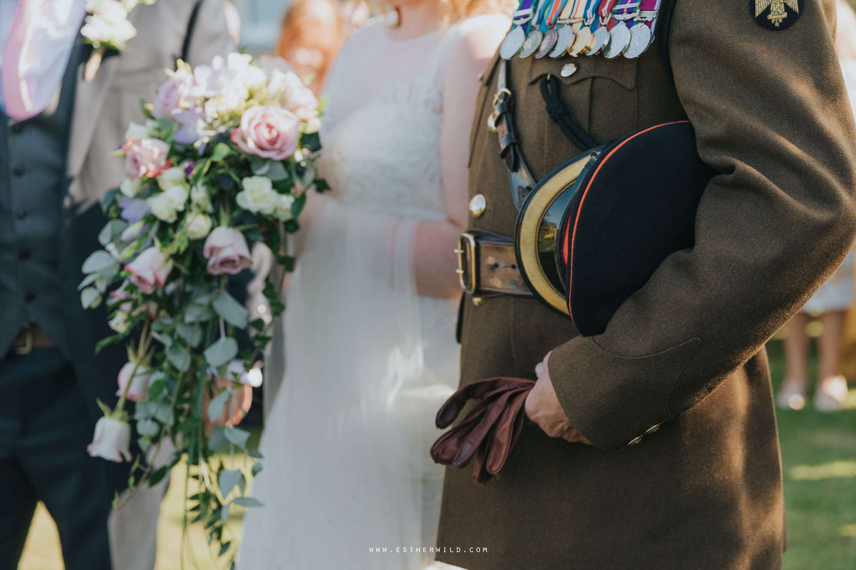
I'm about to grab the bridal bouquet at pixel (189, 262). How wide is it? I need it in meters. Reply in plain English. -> Something like 0.25 metres.
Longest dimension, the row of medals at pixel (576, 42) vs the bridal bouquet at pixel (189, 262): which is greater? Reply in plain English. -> The bridal bouquet.
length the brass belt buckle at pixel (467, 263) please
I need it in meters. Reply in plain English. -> It's 0.07 metres long.
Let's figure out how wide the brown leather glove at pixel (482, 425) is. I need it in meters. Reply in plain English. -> 0.11 metres
